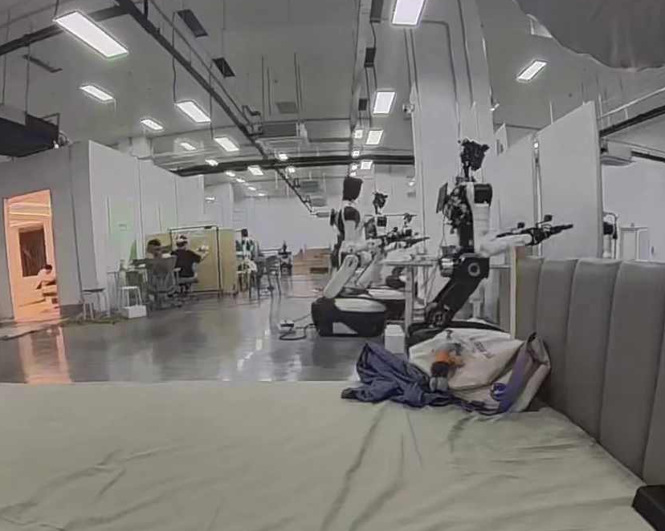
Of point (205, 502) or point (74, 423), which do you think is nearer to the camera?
point (205, 502)

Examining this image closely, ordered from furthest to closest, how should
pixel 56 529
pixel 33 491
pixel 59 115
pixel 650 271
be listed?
1. pixel 59 115
2. pixel 650 271
3. pixel 33 491
4. pixel 56 529

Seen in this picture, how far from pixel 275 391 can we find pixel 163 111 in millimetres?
8071

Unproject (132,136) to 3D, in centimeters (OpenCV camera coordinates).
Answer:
(-356.5, -256.9, 791.1)

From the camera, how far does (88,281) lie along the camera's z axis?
6705 mm

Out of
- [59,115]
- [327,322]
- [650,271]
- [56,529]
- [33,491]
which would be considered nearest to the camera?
[56,529]

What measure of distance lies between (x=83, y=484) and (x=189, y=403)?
44.2 centimetres

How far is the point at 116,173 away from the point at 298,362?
18.479 feet

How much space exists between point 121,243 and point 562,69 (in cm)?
845.0

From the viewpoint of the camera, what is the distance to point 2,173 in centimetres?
679.2

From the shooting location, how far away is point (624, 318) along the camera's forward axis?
0.729 metres

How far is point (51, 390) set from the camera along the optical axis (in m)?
1.147

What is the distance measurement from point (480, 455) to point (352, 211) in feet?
12.591

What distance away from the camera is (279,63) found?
8.121m

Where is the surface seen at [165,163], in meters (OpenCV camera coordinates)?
(-3.010, -2.021, 8.122)

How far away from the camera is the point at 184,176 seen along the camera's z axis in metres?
7.908

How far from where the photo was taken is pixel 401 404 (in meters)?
1.029

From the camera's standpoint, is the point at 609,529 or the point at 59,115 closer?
the point at 609,529

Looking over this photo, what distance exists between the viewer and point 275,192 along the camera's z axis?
796.2cm

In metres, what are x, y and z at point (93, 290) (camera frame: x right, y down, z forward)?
(-3.763, 0.256, 6.623)

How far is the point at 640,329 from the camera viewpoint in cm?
67.7

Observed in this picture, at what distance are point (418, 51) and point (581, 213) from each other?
462.8cm

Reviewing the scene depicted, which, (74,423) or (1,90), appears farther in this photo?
(1,90)
